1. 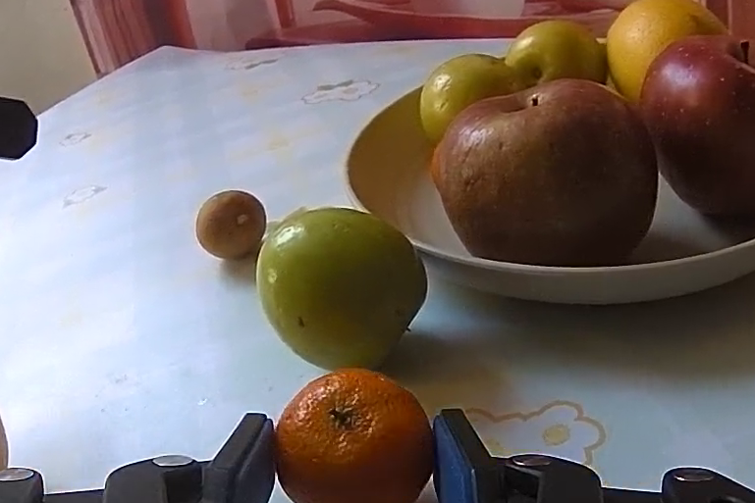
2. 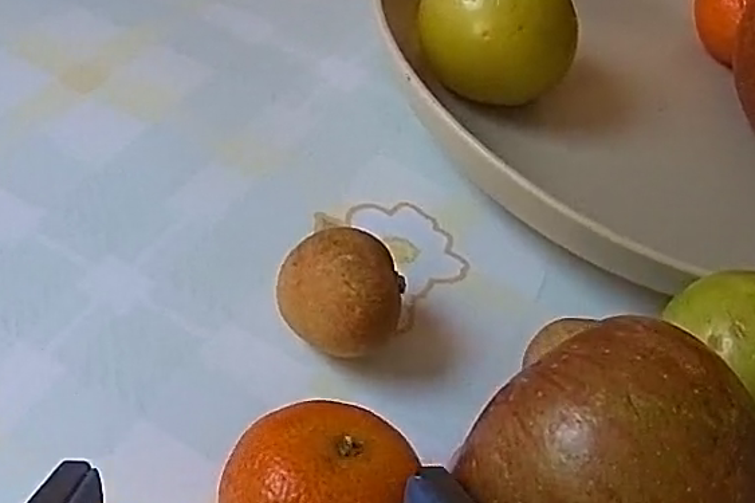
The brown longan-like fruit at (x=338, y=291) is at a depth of 21 cm.
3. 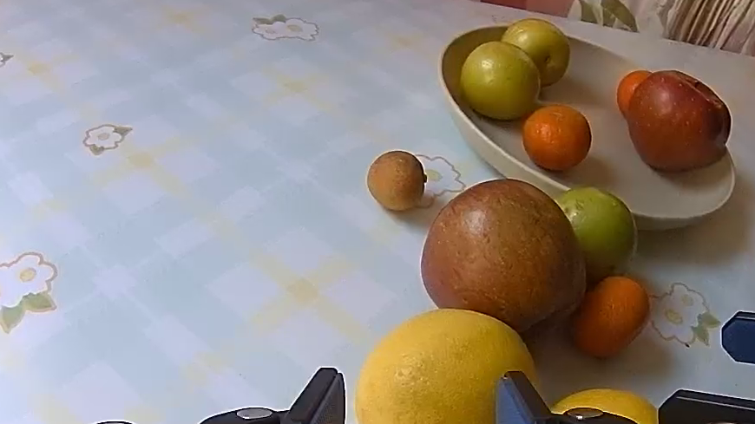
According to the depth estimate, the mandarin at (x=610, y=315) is 25 cm from the camera.
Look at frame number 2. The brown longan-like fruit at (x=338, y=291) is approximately 3 cm in width.
